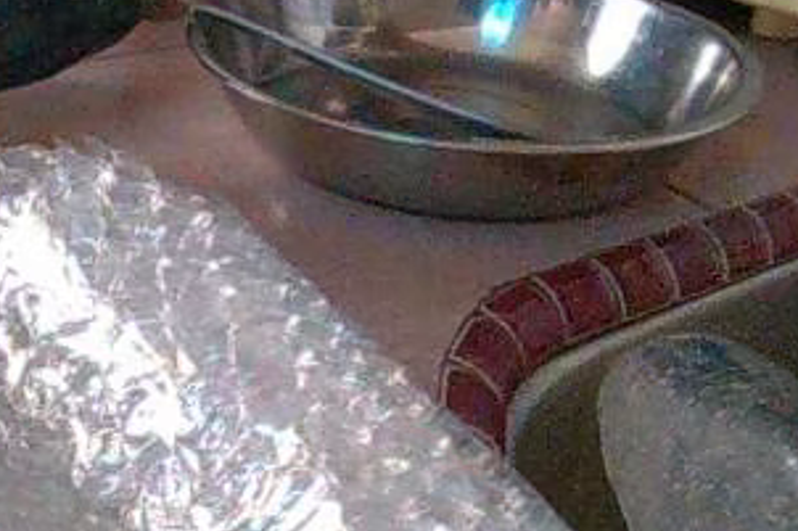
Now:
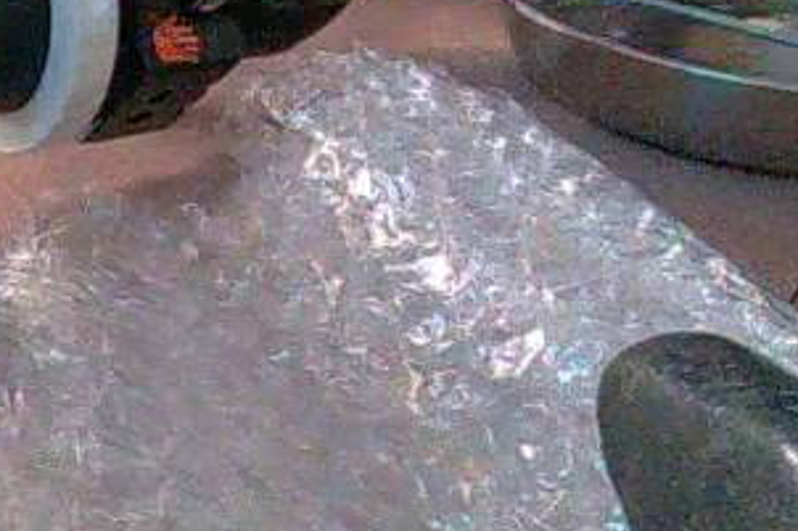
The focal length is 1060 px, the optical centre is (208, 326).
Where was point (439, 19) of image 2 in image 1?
[176, 87]
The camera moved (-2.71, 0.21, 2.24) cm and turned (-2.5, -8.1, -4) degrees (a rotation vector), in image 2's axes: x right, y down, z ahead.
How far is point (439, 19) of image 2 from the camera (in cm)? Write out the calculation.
In image 1: (176, 87)
Lens distortion: small
Without the rotation = (176, 87) rotated by (2.5, 8.1, 4) degrees = (345, 40)
Parallax in x = 345 - 439 = -94 px
Pixels from centre = 345 - 208 = 137 px
Depth = (focal length × move right - pixels from centre × move ahead) / parallax = (1060 × (-2.71) - 137 × 2.24) / (-94) = (-2872.6 - 306.88) / (-94) = -3179.48 / (-94) = 33.8 cm
